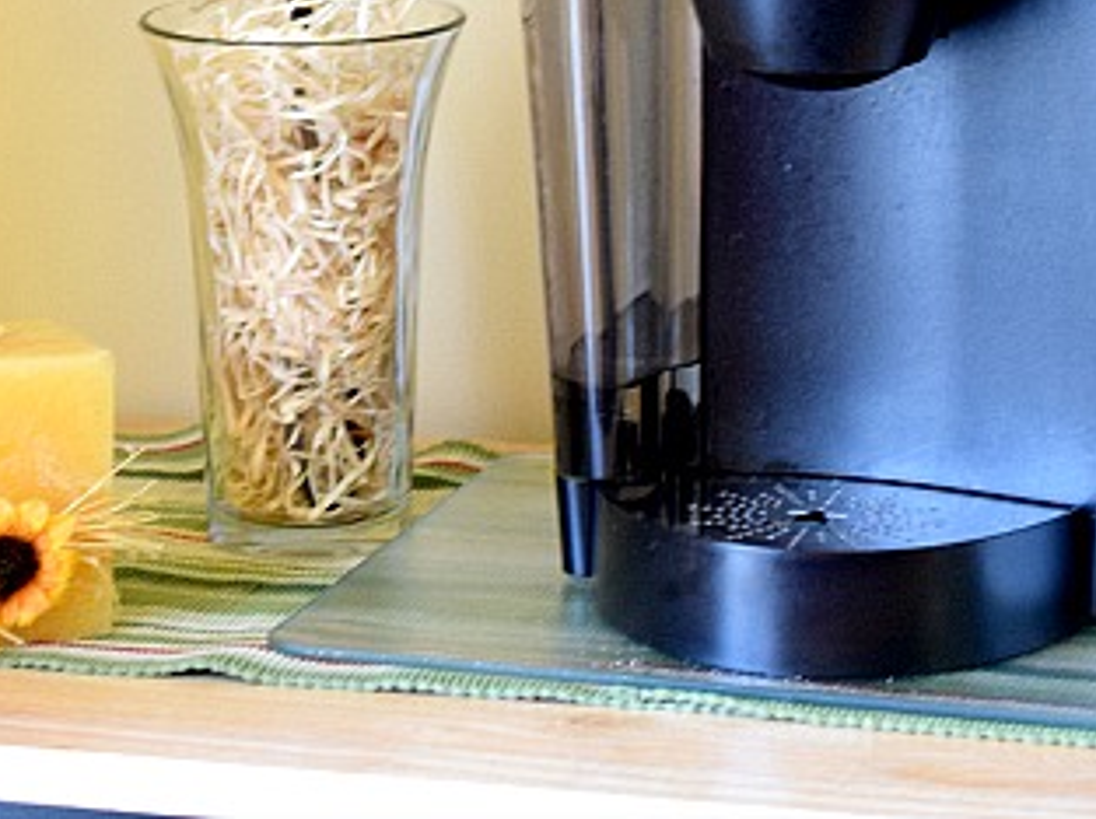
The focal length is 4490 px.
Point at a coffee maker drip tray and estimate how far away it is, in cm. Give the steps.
Location: (838, 575)
Endpoints: (600, 565), (1090, 582)
Size in pixels = sqrt((1090 - 600)^2 + (582 - 565)^2) = 490 px
True size ≈ 16.1 cm
Distance from the camera = focal length * true size / size in pixels = 4490 * 16.1 / 490 = 147.5 cm
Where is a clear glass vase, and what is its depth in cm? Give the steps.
Location: (306, 250)
Endpoints: (306, 5), (306, 537)
Size in pixels = 537 - 5 = 532 px
True size ≈ 19.3 cm
Distance from the camera = focal length * true size / size in pixels = 4490 * 19.3 / 532 = 162.9 cm
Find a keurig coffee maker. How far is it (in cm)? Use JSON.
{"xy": [866, 159], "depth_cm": 154.6}
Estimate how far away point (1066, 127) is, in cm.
150.8
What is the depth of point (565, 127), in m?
1.56
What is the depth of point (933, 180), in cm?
153.3
